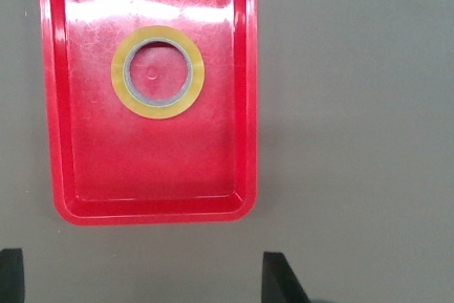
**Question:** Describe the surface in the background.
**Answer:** A plain grey surface

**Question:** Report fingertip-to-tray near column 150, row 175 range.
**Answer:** About 38.8 centimetres.

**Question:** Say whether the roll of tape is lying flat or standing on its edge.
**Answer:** Lying flat

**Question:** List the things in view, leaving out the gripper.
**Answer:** A red tray and a roll of tape

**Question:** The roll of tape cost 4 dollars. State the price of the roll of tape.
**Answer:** 4 dollars

